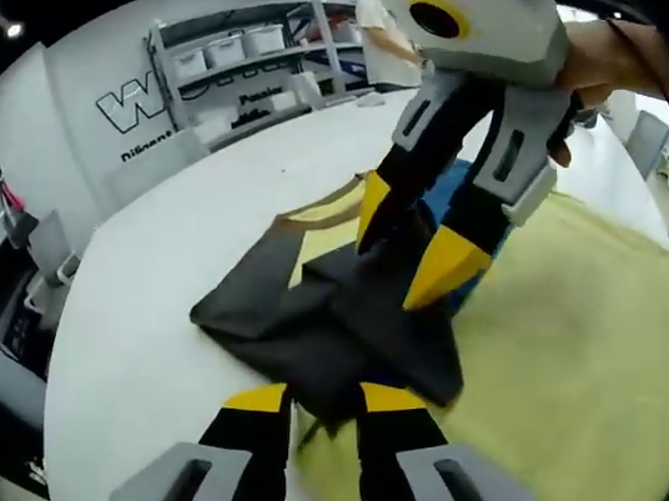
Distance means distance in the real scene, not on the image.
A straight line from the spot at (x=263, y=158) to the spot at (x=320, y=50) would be 2.889m long.
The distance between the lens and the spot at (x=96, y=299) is 0.265m.
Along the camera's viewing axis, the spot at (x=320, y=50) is 2.461m out.
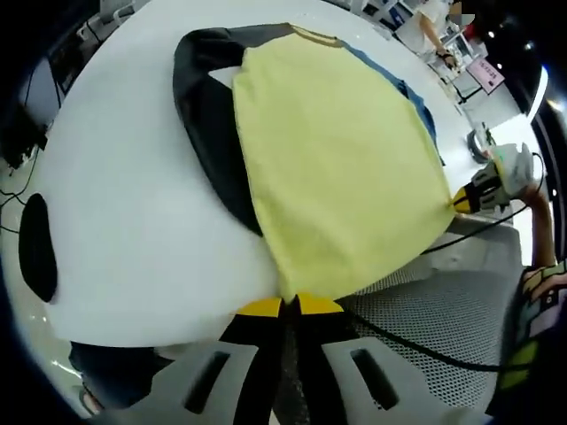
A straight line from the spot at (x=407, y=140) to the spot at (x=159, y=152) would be 0.321m long.
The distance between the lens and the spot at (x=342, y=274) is 0.137m.
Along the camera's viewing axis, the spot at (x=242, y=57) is 0.154m out.
